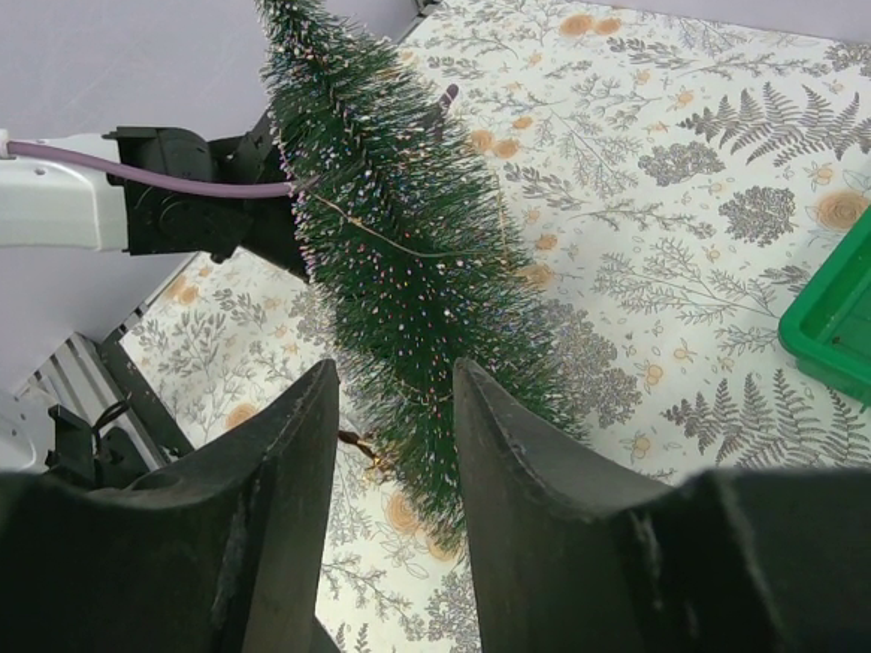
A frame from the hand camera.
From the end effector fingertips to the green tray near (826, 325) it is 414 millimeters.
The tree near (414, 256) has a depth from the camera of 247 millimeters.
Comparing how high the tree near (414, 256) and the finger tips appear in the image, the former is higher.
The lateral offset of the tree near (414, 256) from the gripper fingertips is 9 millimeters to the right.
